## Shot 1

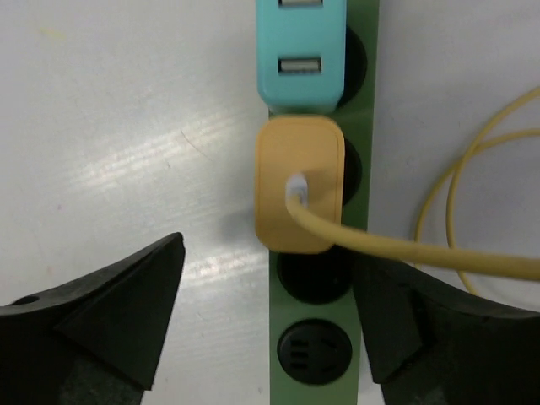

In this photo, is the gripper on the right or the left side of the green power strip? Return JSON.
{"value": "left"}
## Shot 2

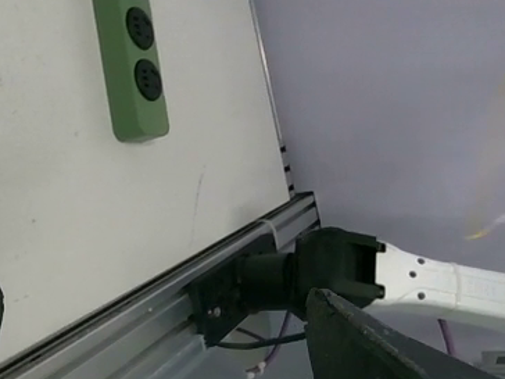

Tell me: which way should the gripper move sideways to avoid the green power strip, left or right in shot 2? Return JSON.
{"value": "right"}
